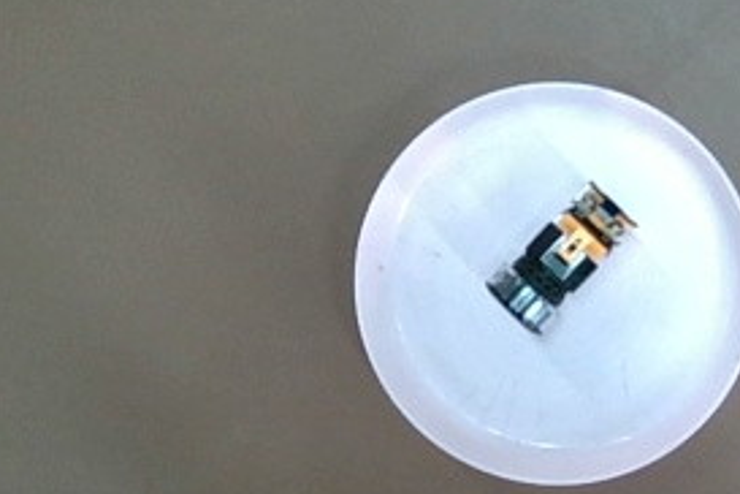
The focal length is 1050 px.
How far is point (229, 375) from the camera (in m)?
0.523
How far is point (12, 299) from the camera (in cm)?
52.8
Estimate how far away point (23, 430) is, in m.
0.541
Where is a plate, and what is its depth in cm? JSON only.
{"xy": [597, 397], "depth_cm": 50.2}
